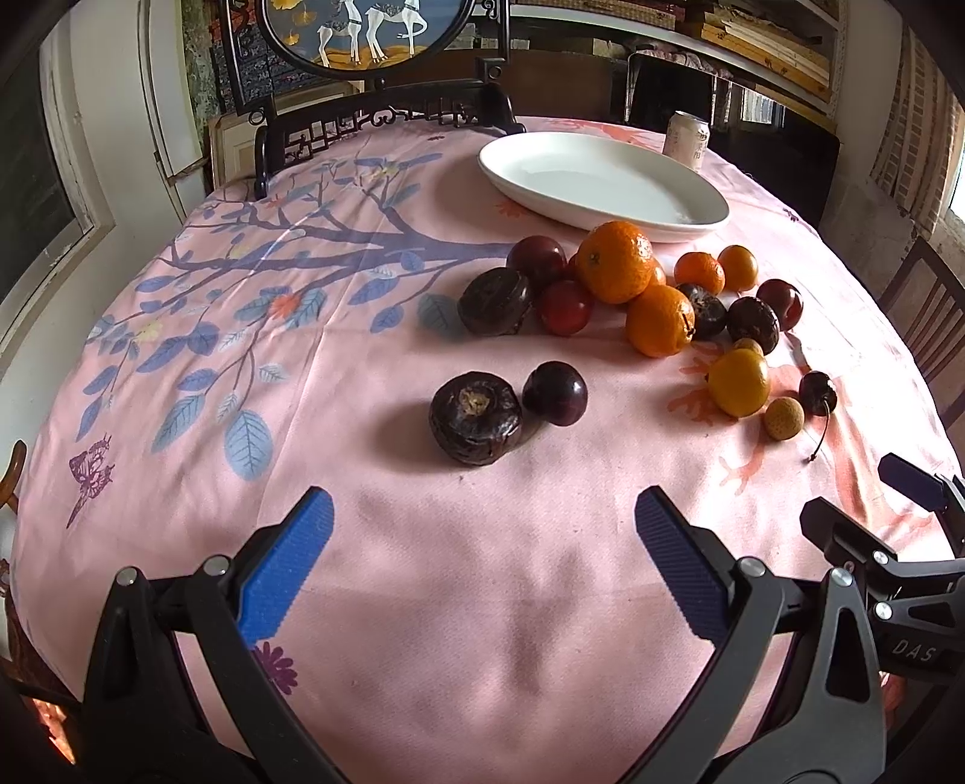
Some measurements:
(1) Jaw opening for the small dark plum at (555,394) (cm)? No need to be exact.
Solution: 3
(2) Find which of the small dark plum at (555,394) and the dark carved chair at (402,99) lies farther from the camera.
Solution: dark carved chair
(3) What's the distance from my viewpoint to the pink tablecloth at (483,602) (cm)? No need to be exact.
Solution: 12
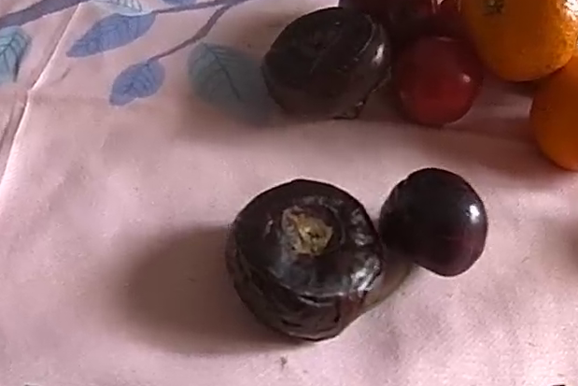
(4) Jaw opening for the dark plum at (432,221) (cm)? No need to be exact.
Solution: 3
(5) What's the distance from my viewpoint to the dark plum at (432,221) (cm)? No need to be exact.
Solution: 14
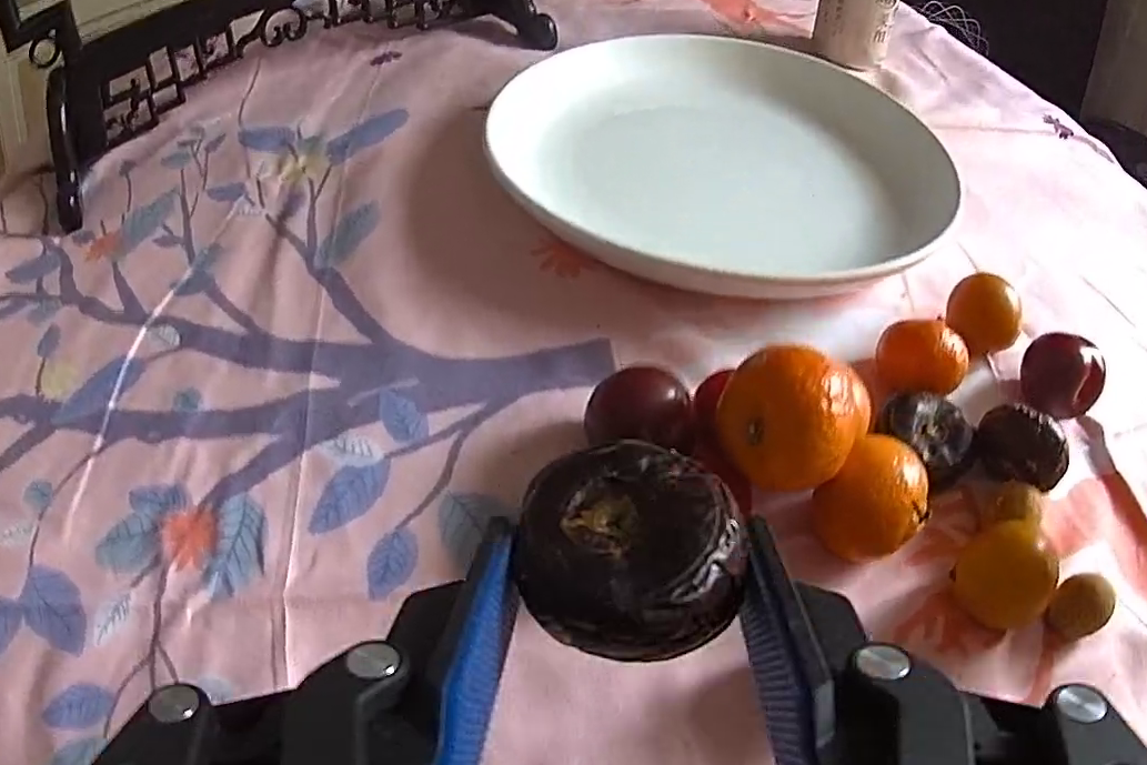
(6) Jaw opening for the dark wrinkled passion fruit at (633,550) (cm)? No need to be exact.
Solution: 4
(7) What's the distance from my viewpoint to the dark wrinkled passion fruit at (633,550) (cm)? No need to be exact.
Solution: 10
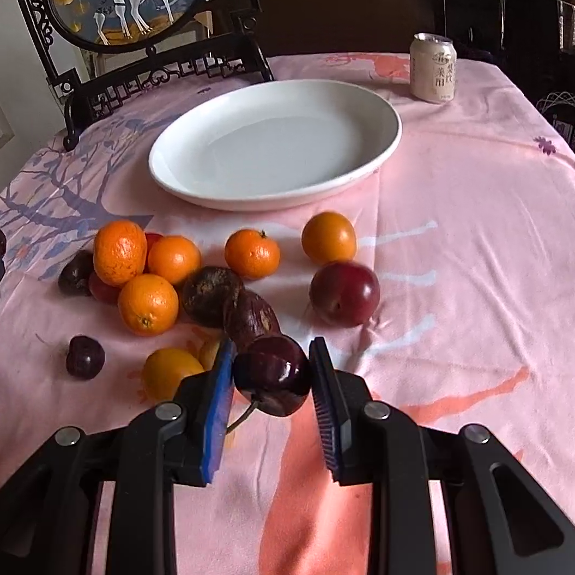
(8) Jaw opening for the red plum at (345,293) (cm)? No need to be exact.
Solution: 4
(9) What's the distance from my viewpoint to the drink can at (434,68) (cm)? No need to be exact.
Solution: 34
